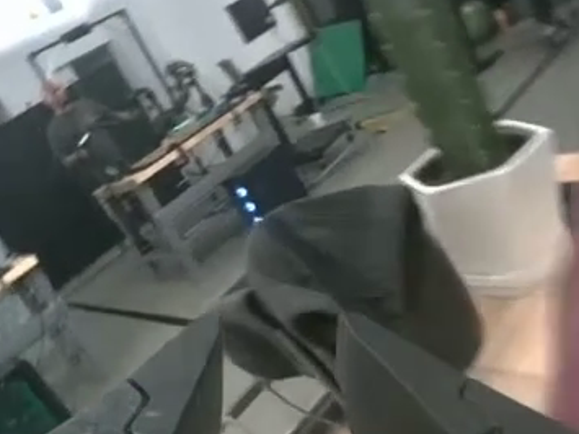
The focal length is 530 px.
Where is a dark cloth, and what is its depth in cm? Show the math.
Pixel: (346, 255)
Edge pixels: (220, 309), (453, 271)
Size in pixels = sqrt((453 - 220)**2 + (309 - 271)**2) = 236 px
Actual size ~ 19.7 cm
Depth = focal length * actual size / size in pixels = 530 * 19.7 / 236 = 44.2 cm
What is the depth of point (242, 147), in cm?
391.3
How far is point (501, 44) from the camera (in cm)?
445.6
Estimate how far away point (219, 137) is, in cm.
384.6
